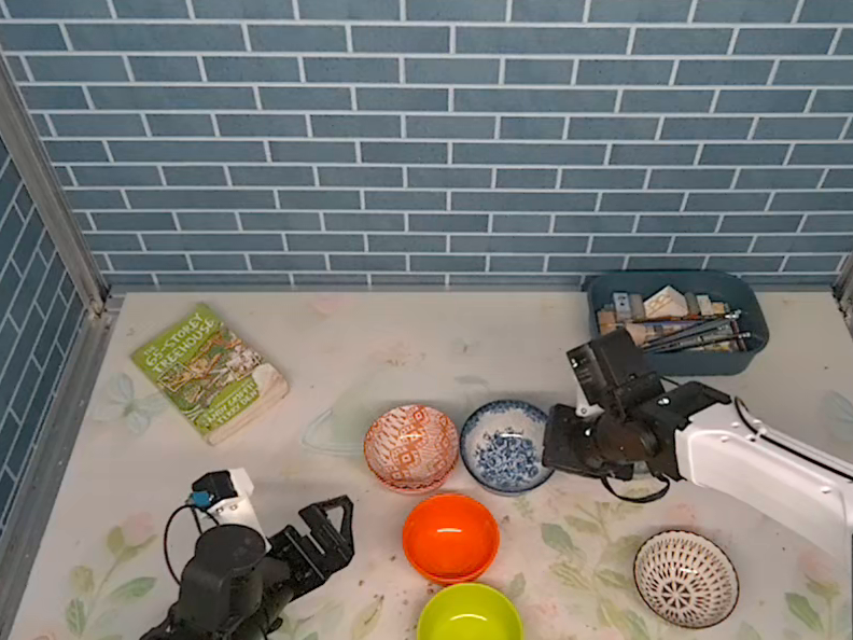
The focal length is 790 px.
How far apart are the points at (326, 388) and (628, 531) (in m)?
0.45
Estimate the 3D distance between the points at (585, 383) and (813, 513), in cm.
26.1
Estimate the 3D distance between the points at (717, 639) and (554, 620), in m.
0.18
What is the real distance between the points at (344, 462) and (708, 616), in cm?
47.6
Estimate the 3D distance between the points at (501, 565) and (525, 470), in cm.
11.5
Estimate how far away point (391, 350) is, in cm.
115.9
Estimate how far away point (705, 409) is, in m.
0.66
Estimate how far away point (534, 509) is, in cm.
98.9
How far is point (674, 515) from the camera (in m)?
0.99
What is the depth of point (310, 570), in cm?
74.1
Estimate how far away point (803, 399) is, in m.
1.11
